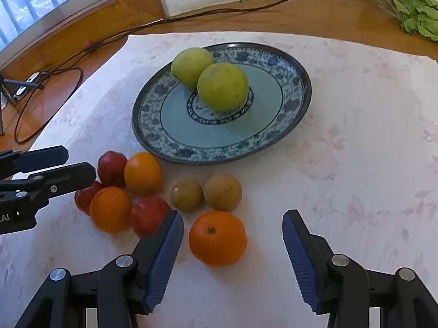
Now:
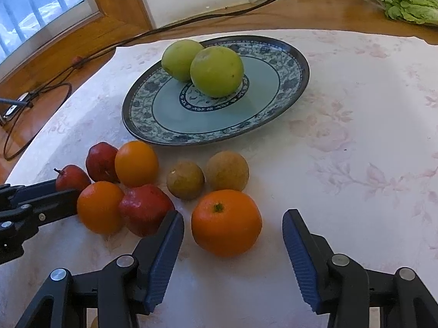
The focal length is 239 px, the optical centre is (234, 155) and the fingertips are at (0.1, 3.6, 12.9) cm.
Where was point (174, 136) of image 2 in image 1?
[179, 149]
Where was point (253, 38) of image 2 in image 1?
[262, 47]
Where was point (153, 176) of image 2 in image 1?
[158, 187]
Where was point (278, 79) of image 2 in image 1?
[281, 97]
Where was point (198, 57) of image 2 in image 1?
[206, 73]
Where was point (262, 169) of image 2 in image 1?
[255, 191]
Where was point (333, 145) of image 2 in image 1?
[322, 174]
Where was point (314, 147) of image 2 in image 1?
[304, 173]
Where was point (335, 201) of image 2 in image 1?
[315, 227]
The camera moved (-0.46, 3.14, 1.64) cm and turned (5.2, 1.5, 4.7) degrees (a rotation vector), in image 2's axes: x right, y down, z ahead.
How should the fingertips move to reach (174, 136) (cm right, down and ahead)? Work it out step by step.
In image 1: (179, 149)
Lens distortion: small
With the camera's turn undone = (179, 149) rotated by (-5.2, -1.5, -4.7) degrees = (173, 176)
Parallax in y = 176 - 136 = 40 px
Pixels from centre = 176 - 155 = 21 px
Depth = (focal length · move down - pixels from centre · move ahead) / parallax = (239 · 3.14 - 21 · 1.64) / 40 = (750.46 - 34.44) / 40 = 716.02 / 40 = 17.9 cm
Right of the camera = (x - centre x) · depth / focal length = (174 - 234) · 17.9 / 239 = -4.5 cm
Down from the camera = (y - centre y) · depth / focal length = (136 - 155) · 17.9 / 239 = -1.4 cm
From the fingertips = (right, down, depth) - fingertips = (-4.5, -1.4, 17.9) - (0.1, 3.6, 12.9) = (-4.6, -5.0, 5.0) cm
Is that point where the fingertips would close? no
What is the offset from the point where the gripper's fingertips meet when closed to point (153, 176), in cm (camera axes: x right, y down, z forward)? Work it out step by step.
In image 1: (158, 187)
Lens distortion: small
With the camera's turn undone = (158, 187) rotated by (-5.2, -1.5, -4.7) degrees = (153, 216)
Parallax in y = 216 - 176 = 40 px
Pixels from centre = 216 - 155 = 61 px
Depth = (focal length · move down - pixels from centre · move ahead) / parallax = (239 · 3.14 - 61 · 1.64) / 40 = (750.46 - 100.04) / 40 = 650.42 / 40 = 16.3 cm
Right of the camera ≈ -5.7 cm
Down from the camera ≈ 1.5 cm
From the fingertips = (right, down, depth) - fingertips = (-5.7, 1.5, 16.3) - (0.1, 3.6, 12.9) = (-5.8, -2.1, 3.4) cm
Is that point where the fingertips would close? no
